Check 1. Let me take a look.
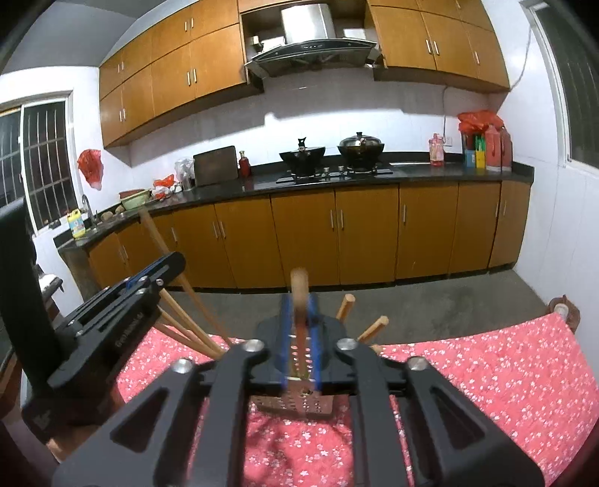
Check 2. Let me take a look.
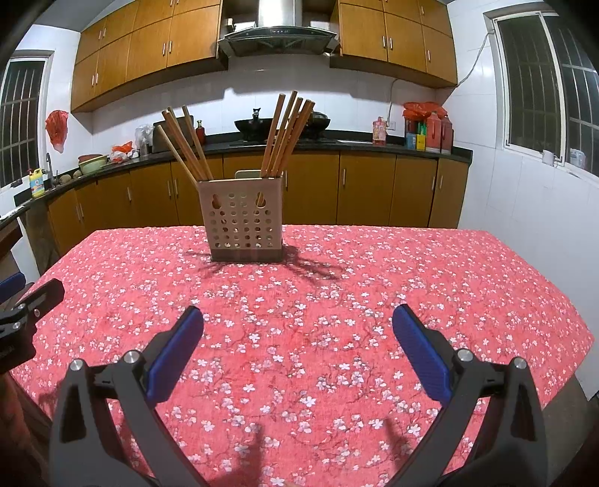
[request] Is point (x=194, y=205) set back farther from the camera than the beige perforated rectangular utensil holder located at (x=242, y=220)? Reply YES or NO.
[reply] YES
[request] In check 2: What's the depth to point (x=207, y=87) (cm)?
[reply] 156 cm
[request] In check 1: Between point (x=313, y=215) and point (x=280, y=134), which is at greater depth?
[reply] point (x=280, y=134)
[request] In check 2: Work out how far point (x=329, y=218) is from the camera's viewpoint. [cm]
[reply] 160 cm
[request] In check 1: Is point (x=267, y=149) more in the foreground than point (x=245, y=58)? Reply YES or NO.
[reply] NO
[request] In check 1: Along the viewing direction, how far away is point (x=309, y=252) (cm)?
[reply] 145 cm
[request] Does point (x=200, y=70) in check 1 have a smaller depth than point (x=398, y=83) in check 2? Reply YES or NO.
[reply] YES
